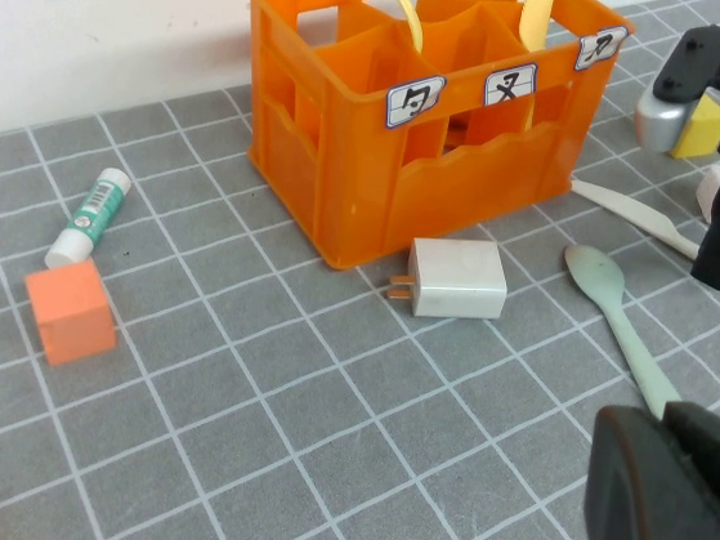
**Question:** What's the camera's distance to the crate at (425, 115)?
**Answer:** 17.5 in

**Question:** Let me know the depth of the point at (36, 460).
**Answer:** 15.3 in

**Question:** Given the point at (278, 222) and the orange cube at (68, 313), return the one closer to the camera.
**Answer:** the orange cube at (68, 313)

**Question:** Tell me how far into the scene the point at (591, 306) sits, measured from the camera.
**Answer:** 19.6 in

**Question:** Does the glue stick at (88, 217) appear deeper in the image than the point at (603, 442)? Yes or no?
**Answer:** yes

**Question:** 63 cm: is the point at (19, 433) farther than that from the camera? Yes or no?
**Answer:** no

